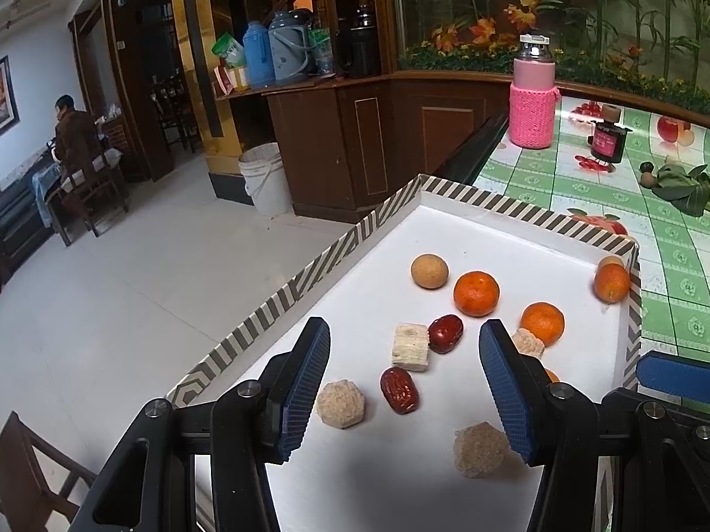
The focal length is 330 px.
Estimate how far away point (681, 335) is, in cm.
20.0
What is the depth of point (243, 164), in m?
1.695
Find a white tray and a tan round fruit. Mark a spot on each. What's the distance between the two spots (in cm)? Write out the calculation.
White tray: at (375, 509), depth ≈ 13.1 cm
Tan round fruit: at (429, 270), depth ≈ 24.2 cm
Gap across the image ≈ 12.1 cm
Depth gap = 24.2 − 13.1 = 11.1 cm
Straight-line distance = √(gap across the image² + depth gap²) = √(12.1² + 11.1²) = 16.4 cm
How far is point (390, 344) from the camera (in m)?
0.215
